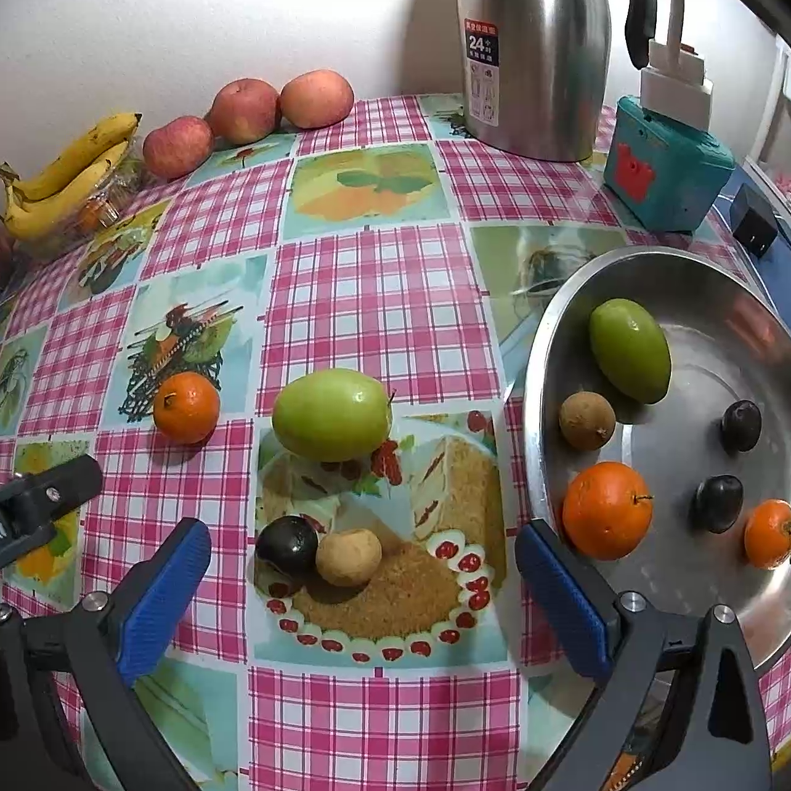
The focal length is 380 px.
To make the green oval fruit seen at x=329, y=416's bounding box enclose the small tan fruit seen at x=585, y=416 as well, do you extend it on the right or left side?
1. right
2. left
1
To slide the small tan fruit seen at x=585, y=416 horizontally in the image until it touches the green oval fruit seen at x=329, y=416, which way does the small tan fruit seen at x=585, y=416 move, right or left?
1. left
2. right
1
